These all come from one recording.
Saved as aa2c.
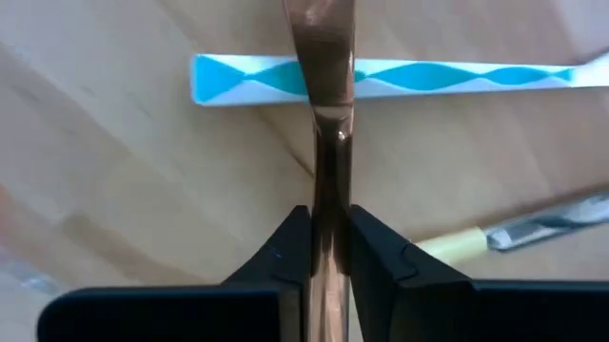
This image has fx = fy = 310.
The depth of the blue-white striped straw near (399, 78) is 10 centimeters.
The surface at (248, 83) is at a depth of 9 centimeters.
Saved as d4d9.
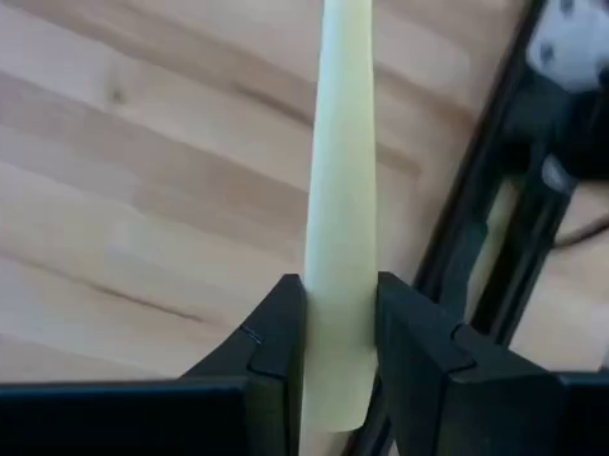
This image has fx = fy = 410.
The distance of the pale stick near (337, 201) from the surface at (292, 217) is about 15 centimeters.
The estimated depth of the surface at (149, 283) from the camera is 23 centimeters.
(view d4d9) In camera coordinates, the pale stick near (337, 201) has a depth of 10 centimeters.
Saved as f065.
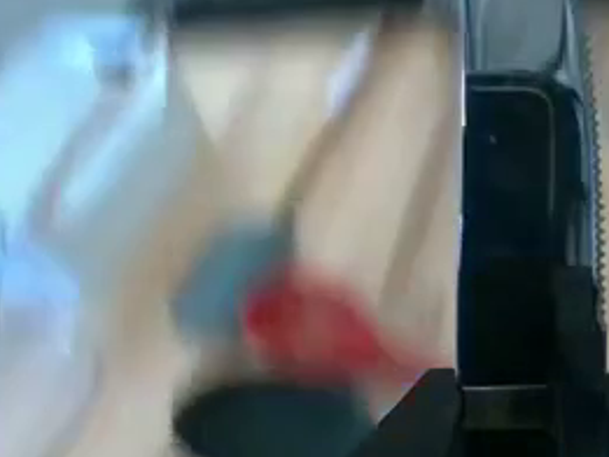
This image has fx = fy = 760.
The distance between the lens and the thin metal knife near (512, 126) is 9 centimeters.
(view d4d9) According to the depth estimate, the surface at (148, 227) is 23 centimeters from the camera.
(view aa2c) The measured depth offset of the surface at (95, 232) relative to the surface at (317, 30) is 3 centimeters.
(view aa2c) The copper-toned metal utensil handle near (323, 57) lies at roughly 9 centimeters from the camera.
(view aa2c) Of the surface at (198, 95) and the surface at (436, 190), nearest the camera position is the surface at (198, 95).
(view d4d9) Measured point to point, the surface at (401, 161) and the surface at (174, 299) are 16 centimeters apart.
